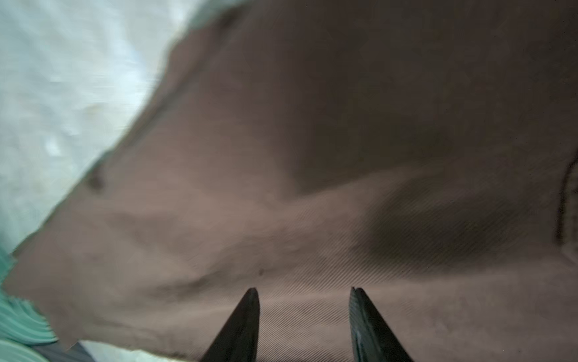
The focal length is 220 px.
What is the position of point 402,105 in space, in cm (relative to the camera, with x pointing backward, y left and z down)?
(-8.6, -4.6, -2.8)

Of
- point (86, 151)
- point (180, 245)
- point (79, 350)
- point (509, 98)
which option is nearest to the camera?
point (509, 98)

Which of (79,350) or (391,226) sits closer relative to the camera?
(391,226)

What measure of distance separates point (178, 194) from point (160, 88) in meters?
0.07

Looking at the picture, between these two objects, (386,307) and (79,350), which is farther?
(79,350)

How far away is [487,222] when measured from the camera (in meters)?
0.09

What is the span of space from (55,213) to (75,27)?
253 millimetres

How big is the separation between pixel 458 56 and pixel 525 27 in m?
0.02

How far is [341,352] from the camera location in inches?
6.50

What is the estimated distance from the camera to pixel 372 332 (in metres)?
0.07

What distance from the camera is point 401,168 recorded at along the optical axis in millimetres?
96

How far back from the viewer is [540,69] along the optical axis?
0.07m

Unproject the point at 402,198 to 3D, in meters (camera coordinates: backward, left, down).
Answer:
(-0.101, -0.053, 0.008)

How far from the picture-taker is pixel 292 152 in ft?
0.38

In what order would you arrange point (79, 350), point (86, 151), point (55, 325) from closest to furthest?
point (86, 151), point (55, 325), point (79, 350)

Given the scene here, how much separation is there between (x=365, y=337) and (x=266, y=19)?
0.395ft

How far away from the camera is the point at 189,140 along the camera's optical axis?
146mm

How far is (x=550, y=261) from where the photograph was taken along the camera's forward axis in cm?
8.3

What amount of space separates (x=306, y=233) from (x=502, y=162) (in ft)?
0.32

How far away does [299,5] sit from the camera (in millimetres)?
89

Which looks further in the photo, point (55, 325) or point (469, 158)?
point (55, 325)

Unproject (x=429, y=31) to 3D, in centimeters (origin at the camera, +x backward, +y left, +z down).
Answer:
(-7.3, -4.9, -4.9)

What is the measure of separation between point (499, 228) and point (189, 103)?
6.48 inches
